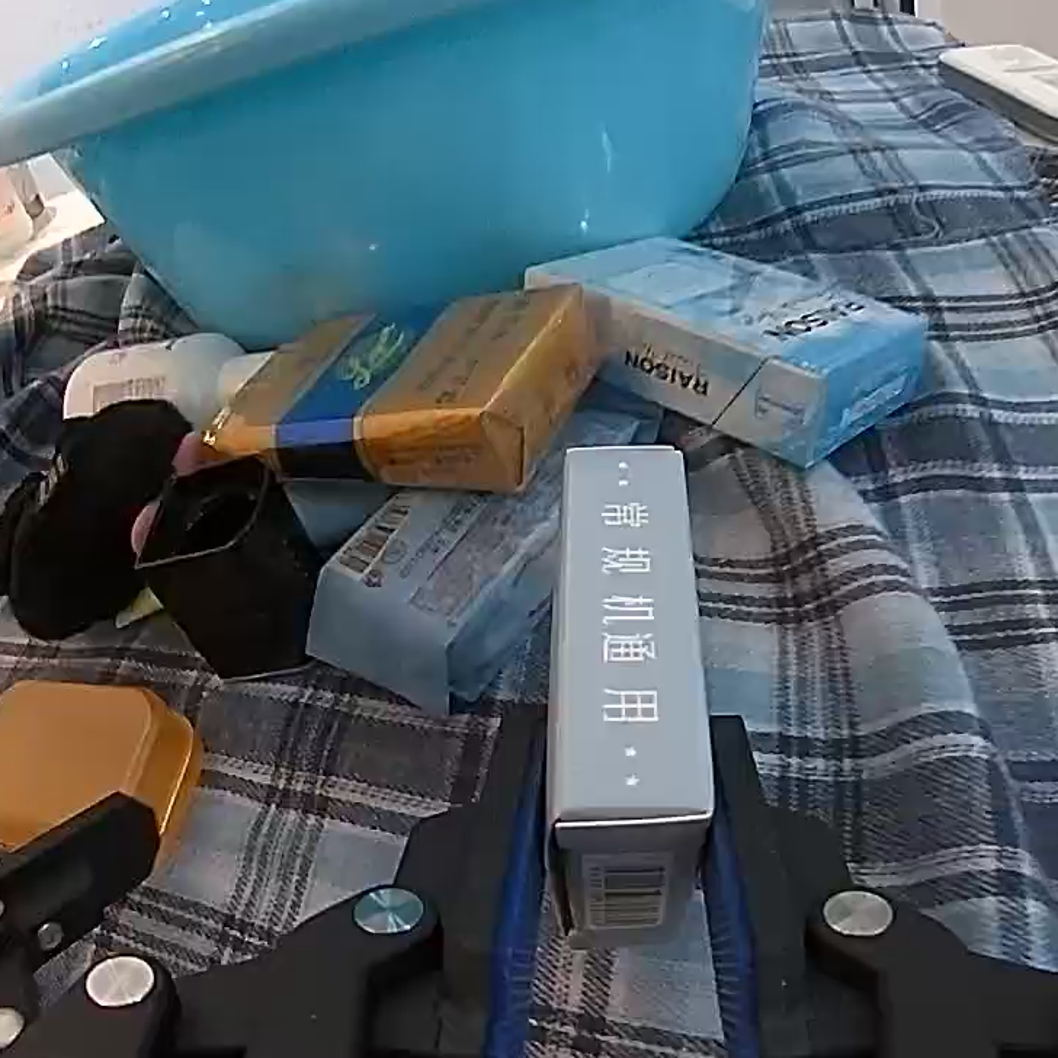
Does the blue plastic basin at (429, 102) appear to the left or to the right of the grey box at (631, 778) in the frame? -> left
Is the pale blue packet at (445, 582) down or up from the grey box at (631, 778), going by the image? -> up
quick one: does the pale blue packet move right or left to get to the light blue carton at (776, 359)? -> right
Against the pale blue packet, is the grey box at (631, 778) nearer to or farther from the camera? Reply closer or farther. -> closer
Using the blue plastic basin at (429, 102) as the baseline, is the grey box at (631, 778) closer to the camera or farther from it? -> closer
Judging by the image, which way, down or up, should the blue plastic basin at (429, 102) go to reach the light blue carton at (776, 359)? -> down
If the light blue carton at (776, 359) stays put, does the grey box at (631, 778) need a nudge closer to the camera or farther from the camera to meet it? -> farther
